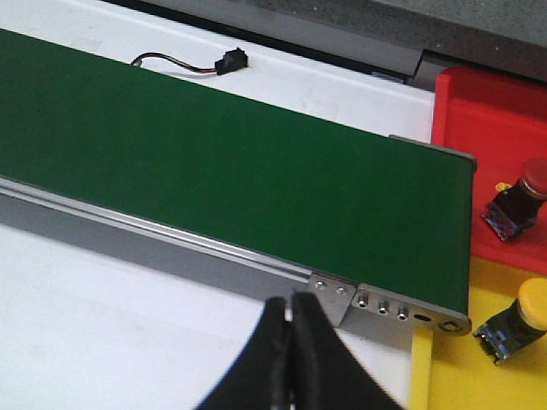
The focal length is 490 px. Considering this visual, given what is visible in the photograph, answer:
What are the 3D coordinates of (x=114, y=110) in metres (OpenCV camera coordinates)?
(-0.132, -0.079, 0.412)

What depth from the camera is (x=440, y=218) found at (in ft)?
1.239

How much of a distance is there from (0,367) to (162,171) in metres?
0.176

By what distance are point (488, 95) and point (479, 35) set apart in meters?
0.080

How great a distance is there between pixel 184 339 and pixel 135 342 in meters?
0.035

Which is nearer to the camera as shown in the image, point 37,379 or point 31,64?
point 37,379

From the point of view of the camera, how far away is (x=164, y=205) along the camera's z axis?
36.0 cm

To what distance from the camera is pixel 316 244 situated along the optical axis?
0.353 m

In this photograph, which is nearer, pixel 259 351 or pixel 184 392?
pixel 259 351

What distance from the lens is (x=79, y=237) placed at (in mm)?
419

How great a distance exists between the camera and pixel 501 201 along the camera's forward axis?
17.33 inches

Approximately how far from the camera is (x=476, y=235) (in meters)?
0.453

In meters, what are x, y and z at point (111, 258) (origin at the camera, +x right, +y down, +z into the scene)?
(-0.133, 0.044, 0.410)

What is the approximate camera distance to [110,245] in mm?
417

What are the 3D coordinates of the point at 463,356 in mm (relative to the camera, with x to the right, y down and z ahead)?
(149, 119, 384)

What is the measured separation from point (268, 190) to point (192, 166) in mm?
63

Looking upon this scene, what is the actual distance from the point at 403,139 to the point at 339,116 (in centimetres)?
12.2

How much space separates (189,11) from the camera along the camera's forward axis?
0.600m

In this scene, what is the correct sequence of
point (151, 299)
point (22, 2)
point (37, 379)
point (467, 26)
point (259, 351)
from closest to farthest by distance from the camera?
point (259, 351) < point (37, 379) < point (151, 299) < point (467, 26) < point (22, 2)

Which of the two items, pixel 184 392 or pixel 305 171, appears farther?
pixel 305 171

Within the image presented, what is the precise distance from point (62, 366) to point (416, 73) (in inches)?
18.46

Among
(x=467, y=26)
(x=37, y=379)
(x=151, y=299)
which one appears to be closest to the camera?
(x=37, y=379)

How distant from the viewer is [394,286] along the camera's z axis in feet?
1.108
